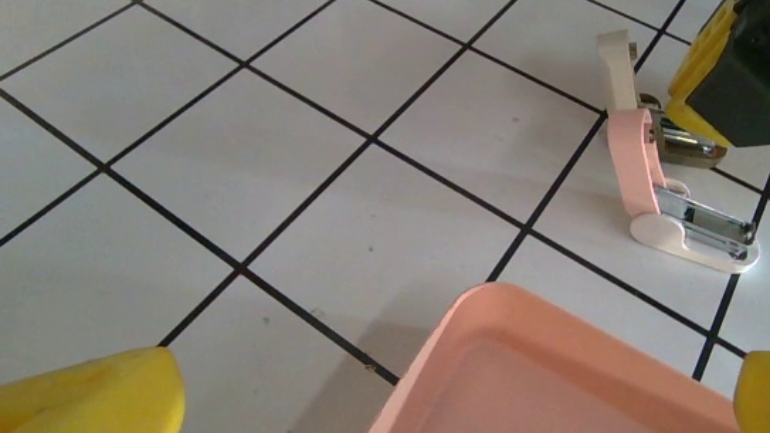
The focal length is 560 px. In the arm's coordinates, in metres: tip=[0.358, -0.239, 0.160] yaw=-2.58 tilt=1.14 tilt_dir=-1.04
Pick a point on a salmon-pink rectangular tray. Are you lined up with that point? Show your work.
Salmon-pink rectangular tray: at (521, 410)
Going straight down, the gripper lands: below the picture
Error right in the picture: about 0.036 m
Error up in the picture: about 0.037 m
Picture right, in the arm's axes = (cos(yaw), sin(yaw)) = (cos(-2.58), sin(-2.58)) = (-0.846, -0.533)
Picture up, in the arm's axes = (-sin(yaw), cos(yaw)) = (0.533, -0.846)
Move = error right * picture right + error up * picture up = 0.036 * (-0.846, -0.533) + 0.037 * (0.533, -0.846) = (-0.011, -0.050) m
New position = tip + move = (0.358, -0.239) + (-0.011, -0.050) = (0.347, -0.289) m
Distance to move = sqrt((-0.011)^2 + (-0.050)^2) = 0.051 m
Lined up (within 0.02 m)? 0.051 >= 0.02, so no
